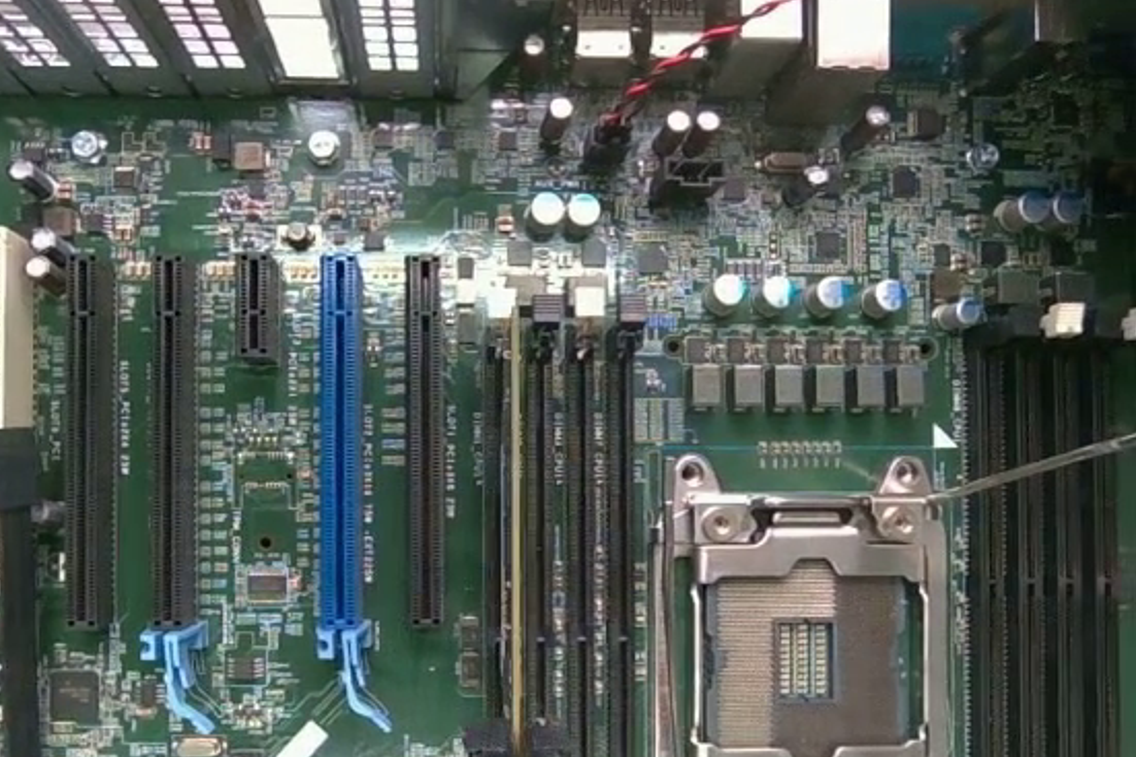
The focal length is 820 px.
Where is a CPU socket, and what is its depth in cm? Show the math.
Pixel: (809, 648)
Endpoints: (694, 662), (950, 649)
Size in pixels = √((950 − 694)² + (662 − 649)²) = 256 px
Real size ≈ 6.6 cm
Distance = focal length × real size ÷ size in pixels = 820 × 6.6 ÷ 256 = 21.1 cm
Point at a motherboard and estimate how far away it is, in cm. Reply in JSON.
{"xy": [271, 483], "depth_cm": 20.2}
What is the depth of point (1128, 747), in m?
0.207
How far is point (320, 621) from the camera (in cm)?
19.2
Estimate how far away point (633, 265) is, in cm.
20.6
